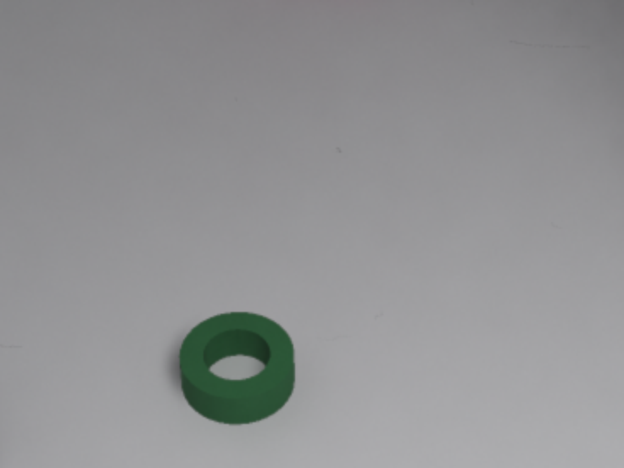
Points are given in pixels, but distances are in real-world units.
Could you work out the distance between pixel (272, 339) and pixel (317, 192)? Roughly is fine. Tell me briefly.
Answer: As the crow flies, pixel (272, 339) to pixel (317, 192) is 13 centimetres.
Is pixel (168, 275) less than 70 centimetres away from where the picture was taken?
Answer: no
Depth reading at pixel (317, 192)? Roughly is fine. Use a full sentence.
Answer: From the viewpoint of this photo, pixel (317, 192) is 106 centimetres away.
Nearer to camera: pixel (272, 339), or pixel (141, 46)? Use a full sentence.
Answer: Comparing how far pixel (272, 339) and pixel (141, 46) are from the camera, the nearer is pixel (272, 339).
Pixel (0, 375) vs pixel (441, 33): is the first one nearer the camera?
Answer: yes
